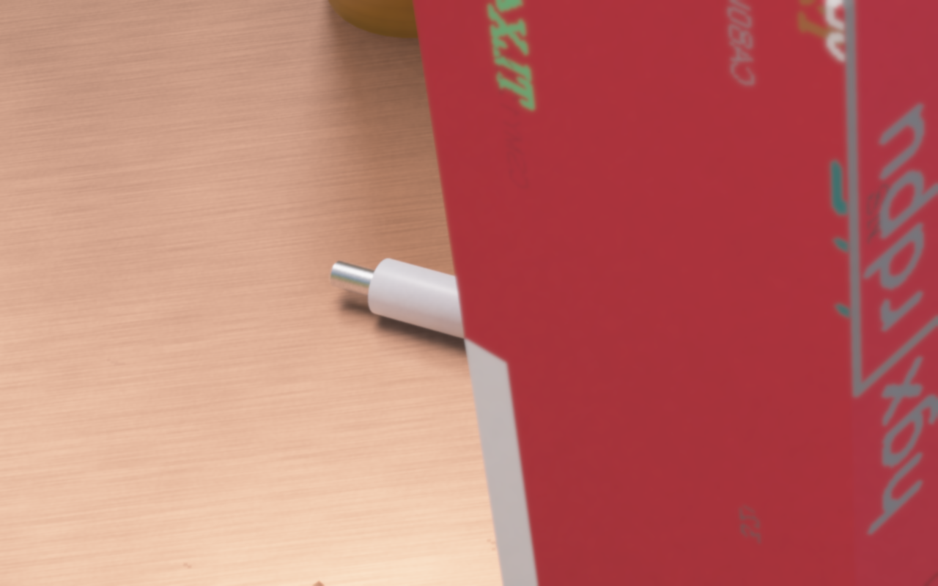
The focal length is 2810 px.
| the spot at pixel (880, 490) camera depth | 0.334 meters |
| range to the spot at pixel (569, 545) | 0.387 meters |
| the spot at pixel (543, 420) depth value | 0.372 meters |
| camera depth of the spot at pixel (703, 535) | 0.359 meters |
| depth at the spot at pixel (930, 347) | 0.327 meters |
| the spot at pixel (419, 93) camera distance | 0.603 meters |
